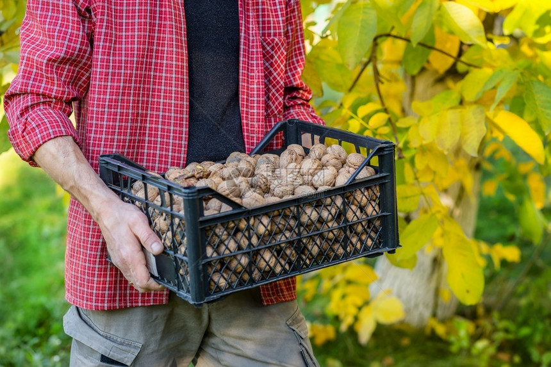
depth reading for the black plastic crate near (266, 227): 1.3 metres
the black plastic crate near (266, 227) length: 0.4 metres
